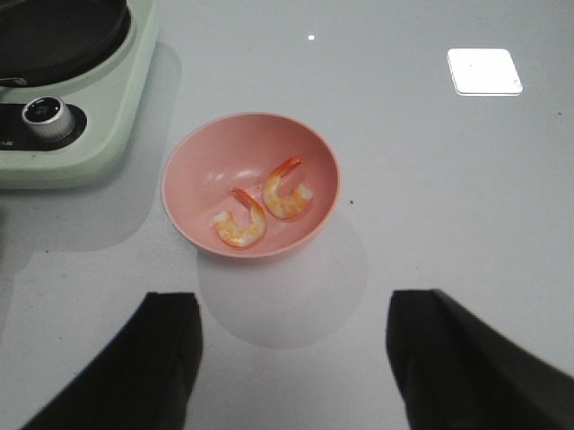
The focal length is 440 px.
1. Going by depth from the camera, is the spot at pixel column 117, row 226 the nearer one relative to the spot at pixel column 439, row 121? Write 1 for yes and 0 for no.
1
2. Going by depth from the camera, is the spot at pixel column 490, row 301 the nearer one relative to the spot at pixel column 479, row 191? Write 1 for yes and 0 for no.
1
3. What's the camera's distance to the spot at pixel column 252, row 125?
Roughly 37.1 cm.
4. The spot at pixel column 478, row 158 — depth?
Roughly 41.4 cm.
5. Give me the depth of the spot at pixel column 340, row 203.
Roughly 38.7 cm.
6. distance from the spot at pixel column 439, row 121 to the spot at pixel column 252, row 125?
Roughly 19.4 cm.
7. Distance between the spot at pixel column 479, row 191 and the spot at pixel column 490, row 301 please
Roughly 10.3 cm.
